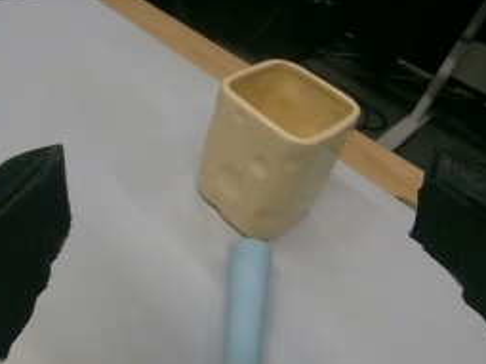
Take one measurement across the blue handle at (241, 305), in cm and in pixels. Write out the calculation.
True size ≈ 2.4 cm
Edges: (228, 305), (266, 306)
Size in the image = sqrt((266 - 228)^2 + (306 - 305)^2) = 38 px
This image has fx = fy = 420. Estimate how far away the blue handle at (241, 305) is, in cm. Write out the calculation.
Depth = focal length * true size / size in the image = 420 * 2.4 / 38 = 26.5 cm
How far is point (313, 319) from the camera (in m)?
0.288
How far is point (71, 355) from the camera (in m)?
0.243
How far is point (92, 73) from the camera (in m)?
0.463
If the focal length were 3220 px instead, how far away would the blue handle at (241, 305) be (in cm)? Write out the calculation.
Depth = focal length * true size / size in the image = 3220 * 2.4 / 38 = 203.4 cm
